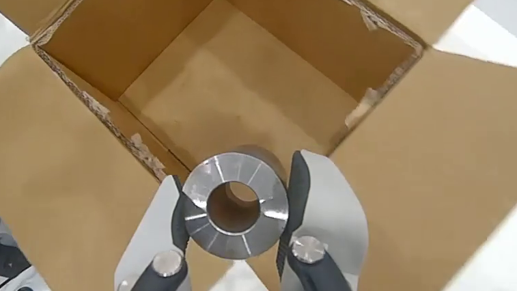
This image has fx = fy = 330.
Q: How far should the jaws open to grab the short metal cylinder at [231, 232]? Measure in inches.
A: 1.4 inches
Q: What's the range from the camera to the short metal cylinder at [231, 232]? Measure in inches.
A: 4.4 inches
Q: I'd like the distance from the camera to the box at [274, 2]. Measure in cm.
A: 39.0 centimeters
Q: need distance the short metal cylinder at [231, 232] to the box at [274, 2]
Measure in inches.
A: 14.0 inches
